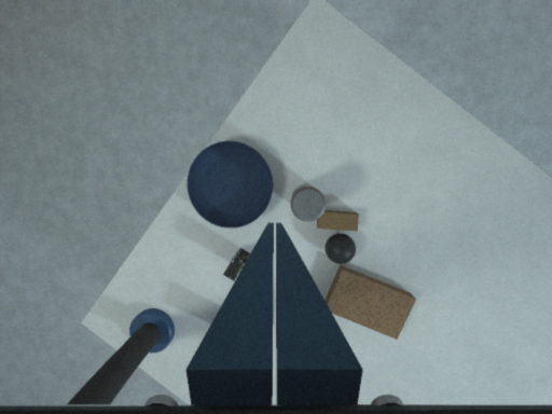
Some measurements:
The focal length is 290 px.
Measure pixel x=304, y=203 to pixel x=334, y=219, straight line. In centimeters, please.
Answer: approximately 12.3 cm
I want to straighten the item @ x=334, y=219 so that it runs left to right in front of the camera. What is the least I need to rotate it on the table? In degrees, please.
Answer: approximately 3°
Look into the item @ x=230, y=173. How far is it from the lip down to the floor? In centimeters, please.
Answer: approximately 3.3 cm
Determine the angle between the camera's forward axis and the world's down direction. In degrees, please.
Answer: approximately 7°
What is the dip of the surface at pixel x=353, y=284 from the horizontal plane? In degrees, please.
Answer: approximately 0°
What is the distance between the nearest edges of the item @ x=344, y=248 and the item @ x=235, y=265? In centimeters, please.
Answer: approximately 14.6 cm
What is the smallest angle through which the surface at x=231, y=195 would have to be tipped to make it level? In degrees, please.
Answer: approximately 0°
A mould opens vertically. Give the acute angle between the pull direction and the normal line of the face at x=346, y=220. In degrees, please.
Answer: approximately 0°
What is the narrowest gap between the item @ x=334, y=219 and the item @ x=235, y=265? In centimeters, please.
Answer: approximately 14.3 cm
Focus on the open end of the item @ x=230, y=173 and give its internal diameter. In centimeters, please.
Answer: approximately 15.5 cm
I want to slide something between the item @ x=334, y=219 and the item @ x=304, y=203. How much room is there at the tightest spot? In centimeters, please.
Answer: approximately 0.6 cm
